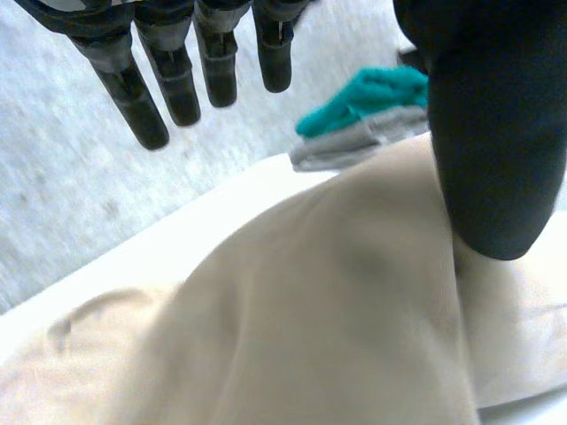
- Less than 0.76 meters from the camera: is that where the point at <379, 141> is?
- Yes.
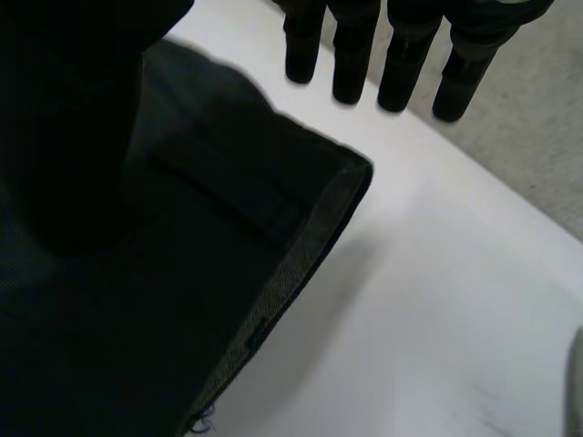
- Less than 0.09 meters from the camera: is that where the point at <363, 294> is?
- No.
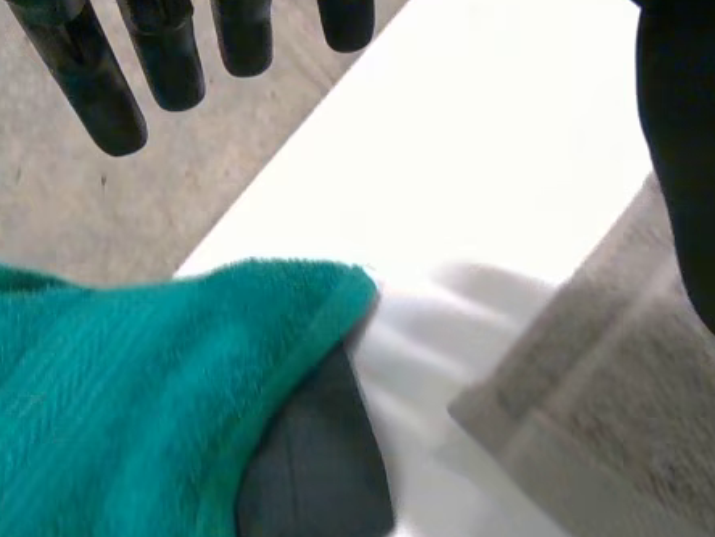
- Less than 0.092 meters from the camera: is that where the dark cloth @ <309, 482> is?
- No.
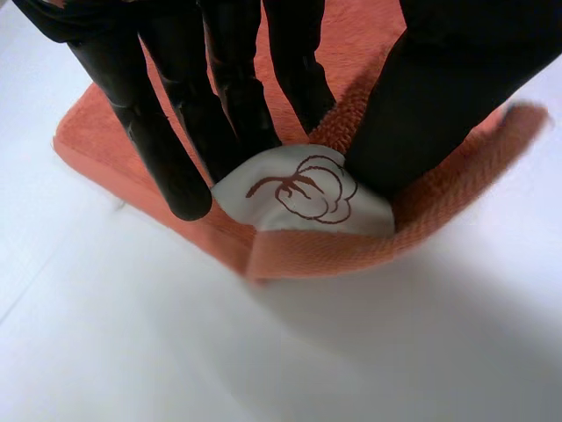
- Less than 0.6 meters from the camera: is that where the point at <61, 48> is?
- Yes.
